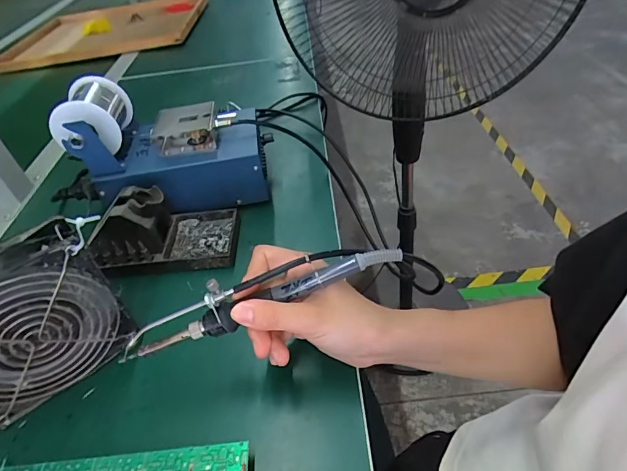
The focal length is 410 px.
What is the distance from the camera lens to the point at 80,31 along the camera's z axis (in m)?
1.24

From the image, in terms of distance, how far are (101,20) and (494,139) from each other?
5.240 ft

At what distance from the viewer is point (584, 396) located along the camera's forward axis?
0.28 metres

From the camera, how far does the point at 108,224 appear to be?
388 millimetres

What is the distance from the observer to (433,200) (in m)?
1.67

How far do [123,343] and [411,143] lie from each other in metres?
0.63

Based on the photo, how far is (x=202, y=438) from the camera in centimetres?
30.0

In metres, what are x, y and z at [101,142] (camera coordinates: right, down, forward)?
(-0.217, -0.095, 0.422)

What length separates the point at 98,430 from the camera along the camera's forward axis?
30.5 cm

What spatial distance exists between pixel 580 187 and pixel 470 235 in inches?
20.03

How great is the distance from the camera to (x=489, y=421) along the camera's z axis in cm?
43.1

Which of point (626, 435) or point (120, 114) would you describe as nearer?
point (626, 435)

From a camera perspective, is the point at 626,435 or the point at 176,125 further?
the point at 176,125

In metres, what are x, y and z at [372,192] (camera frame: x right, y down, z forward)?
(0.244, -0.178, 1.693)

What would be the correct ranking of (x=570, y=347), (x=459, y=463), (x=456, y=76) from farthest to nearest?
1. (x=456, y=76)
2. (x=459, y=463)
3. (x=570, y=347)

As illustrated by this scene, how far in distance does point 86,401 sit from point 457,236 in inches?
52.26

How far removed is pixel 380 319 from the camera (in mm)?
295

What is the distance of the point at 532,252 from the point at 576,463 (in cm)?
125.3

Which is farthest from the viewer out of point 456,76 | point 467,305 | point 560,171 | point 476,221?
point 560,171

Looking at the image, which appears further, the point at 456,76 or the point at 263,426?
the point at 456,76

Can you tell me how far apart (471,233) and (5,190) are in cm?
133.7

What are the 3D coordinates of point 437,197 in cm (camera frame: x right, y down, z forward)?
(50.4, -15.4, 167.8)

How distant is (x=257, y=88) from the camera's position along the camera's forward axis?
76.2cm
